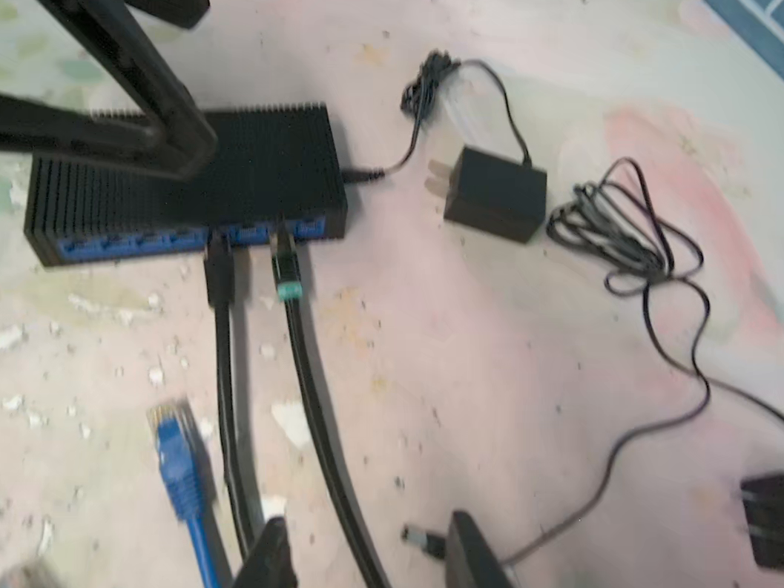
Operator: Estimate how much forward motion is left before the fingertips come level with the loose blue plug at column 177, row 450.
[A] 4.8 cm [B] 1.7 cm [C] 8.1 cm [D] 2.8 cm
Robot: C
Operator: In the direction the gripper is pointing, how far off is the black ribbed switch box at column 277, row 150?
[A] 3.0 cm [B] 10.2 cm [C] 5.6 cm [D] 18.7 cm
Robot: D
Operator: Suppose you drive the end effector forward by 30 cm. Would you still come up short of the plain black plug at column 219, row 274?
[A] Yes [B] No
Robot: B
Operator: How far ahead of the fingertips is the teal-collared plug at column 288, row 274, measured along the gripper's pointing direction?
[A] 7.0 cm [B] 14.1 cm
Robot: B
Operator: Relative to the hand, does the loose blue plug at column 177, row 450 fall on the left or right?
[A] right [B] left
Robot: B
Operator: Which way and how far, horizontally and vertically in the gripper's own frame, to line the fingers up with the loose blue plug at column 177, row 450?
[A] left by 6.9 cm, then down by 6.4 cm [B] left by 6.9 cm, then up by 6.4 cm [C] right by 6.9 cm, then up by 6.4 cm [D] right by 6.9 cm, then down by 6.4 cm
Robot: A
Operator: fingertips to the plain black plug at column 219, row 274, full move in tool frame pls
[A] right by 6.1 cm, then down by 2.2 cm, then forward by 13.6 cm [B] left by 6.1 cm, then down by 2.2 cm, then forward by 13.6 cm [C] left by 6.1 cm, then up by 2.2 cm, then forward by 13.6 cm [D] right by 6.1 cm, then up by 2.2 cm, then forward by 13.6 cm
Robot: B
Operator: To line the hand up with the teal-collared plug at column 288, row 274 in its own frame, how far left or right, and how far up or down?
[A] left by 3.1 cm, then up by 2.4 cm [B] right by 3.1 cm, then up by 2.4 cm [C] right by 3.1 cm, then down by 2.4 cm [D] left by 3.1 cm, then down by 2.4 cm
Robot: D
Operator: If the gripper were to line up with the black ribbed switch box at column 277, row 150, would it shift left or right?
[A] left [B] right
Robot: A
